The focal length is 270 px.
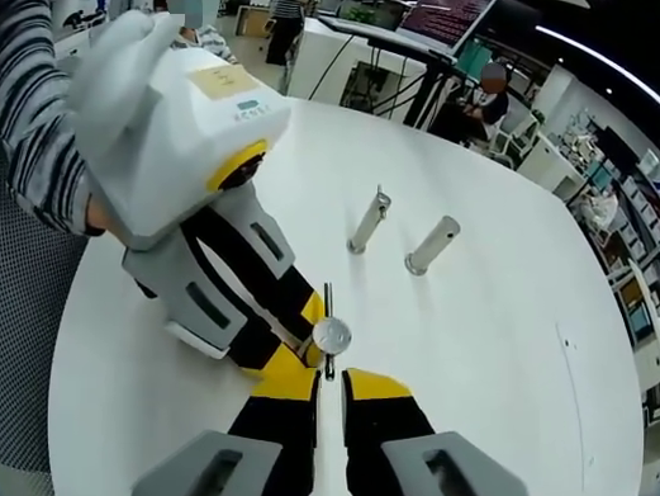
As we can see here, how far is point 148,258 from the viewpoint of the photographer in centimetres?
9.3

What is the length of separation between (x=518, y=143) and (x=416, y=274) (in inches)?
138.62

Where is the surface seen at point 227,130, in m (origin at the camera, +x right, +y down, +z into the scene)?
(-0.027, -0.032, 0.064)

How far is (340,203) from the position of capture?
0.281m

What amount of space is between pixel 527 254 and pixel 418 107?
1.687 feet

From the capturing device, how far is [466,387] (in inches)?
7.43

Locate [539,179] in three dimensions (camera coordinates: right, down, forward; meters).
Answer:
(2.489, -0.815, 2.395)

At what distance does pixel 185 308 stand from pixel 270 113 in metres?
0.086

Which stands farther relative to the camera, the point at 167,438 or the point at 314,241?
the point at 314,241

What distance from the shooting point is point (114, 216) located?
7.5 cm

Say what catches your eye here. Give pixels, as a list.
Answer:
- lit screen [451, 8]

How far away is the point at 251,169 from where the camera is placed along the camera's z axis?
90 mm

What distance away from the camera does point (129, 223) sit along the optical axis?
7.1 cm

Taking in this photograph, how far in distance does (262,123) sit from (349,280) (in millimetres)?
166

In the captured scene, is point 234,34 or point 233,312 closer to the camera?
point 233,312

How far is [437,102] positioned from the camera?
5.584ft

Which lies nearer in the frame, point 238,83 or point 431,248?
point 238,83

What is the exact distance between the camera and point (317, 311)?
15.7 cm
